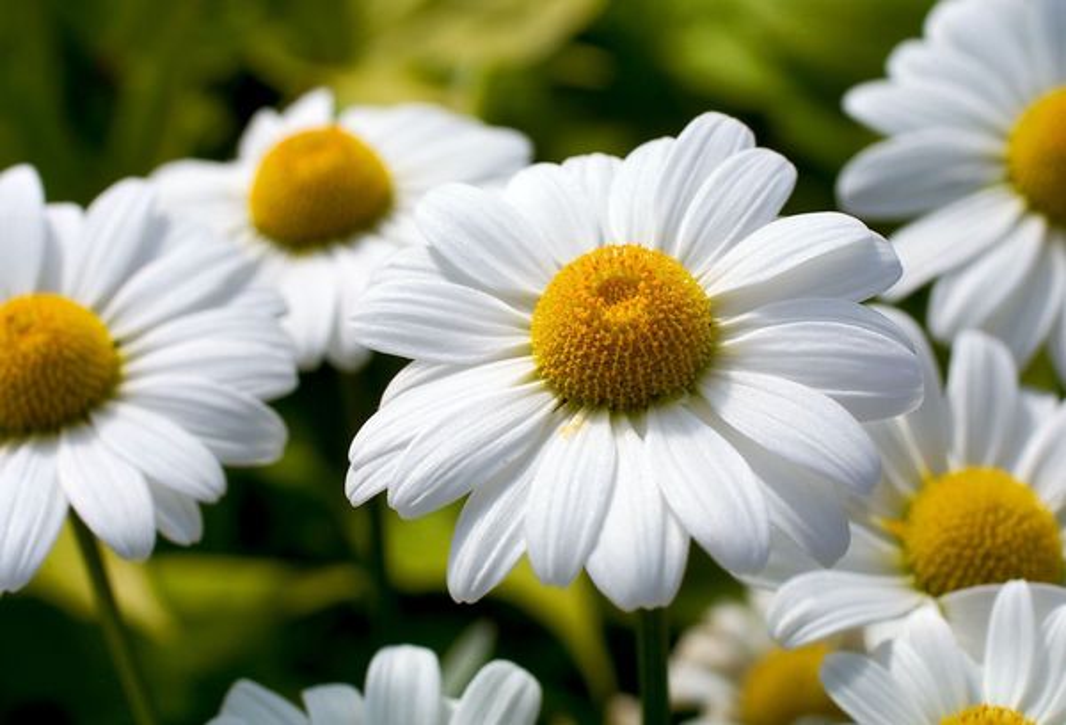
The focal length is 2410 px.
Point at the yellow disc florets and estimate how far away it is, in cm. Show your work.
Pixel: (622, 329)
Edge pixels: (533, 343), (711, 315)
Size in the image = sqrt((711 - 533)^2 + (343 - 315)^2) = 180 px
Actual size: about 1.5 cm
Depth = focal length * actual size / size in the image = 2410 * 1.5 / 180 = 20.1 cm
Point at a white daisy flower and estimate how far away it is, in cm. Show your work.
Pixel: (629, 365)
Edge pixels: (363, 429), (885, 322)
Size in the image = sqrt((885 - 363)^2 + (429 - 322)^2) = 533 px
Actual size: about 4.5 cm
Depth = focal length * actual size / size in the image = 2410 * 4.5 / 533 = 20.3 cm
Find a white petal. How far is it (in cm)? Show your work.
Pixel: (830, 354)
Edge pixels: (731, 326), (921, 381)
Size in the image = sqrt((921 - 731)^2 + (381 - 326)^2) = 198 px
Actual size: about 1.6 cm
Depth = focal length * actual size / size in the image = 2410 * 1.6 / 198 = 19.5 cm
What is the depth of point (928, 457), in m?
0.23
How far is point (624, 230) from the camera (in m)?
0.21
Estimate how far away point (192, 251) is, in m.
0.24
